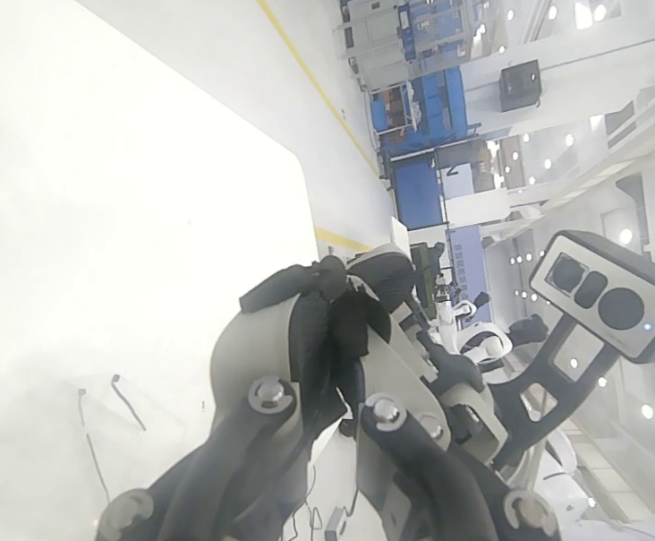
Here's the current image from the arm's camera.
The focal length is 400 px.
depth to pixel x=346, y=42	505.6 centimetres
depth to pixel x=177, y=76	51.0 centimetres
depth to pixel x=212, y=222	51.7 centimetres
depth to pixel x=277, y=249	68.8 centimetres
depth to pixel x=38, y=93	32.7 centimetres
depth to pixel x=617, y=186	578.8 centimetres
